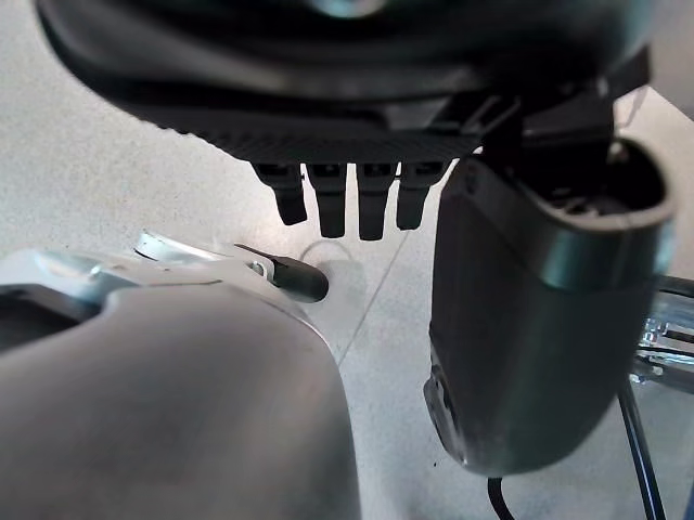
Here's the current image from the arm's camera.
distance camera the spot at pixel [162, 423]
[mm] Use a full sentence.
From where the picture was taken, the spot at pixel [162, 423] is about 89 mm away.

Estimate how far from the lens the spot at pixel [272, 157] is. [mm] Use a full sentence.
Measured from the camera, the spot at pixel [272, 157] is 78 mm away.

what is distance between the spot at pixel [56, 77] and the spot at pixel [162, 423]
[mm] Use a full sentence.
Between the spot at pixel [56, 77] and the spot at pixel [162, 423], the distance is 744 mm.

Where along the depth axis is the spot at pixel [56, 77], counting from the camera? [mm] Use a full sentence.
The distance between the lens and the spot at pixel [56, 77] is 545 mm.

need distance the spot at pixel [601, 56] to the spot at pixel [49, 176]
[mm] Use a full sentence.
The spot at pixel [49, 176] lies at a distance from the spot at pixel [601, 56] of about 755 mm.

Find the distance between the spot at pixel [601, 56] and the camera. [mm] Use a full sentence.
The camera sees the spot at pixel [601, 56] at a depth of 39 mm.

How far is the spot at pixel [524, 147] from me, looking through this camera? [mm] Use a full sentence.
The spot at pixel [524, 147] has a depth from the camera of 50 mm.

